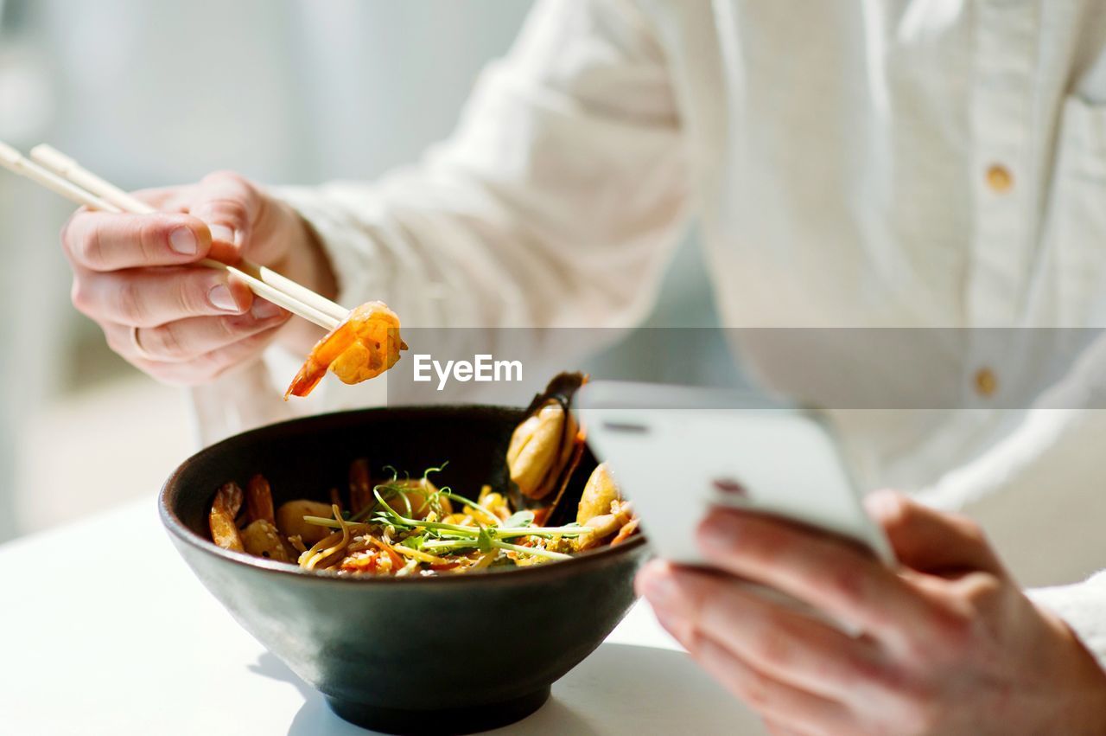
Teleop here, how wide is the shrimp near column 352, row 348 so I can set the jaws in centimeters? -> 2.5 cm.
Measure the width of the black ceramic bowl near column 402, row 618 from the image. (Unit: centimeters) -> 16.0 cm.
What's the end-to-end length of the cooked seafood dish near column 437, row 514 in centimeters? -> 16.4 cm.
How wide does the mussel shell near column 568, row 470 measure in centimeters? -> 3.5 cm.
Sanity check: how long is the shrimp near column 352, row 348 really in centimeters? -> 5.5 cm.
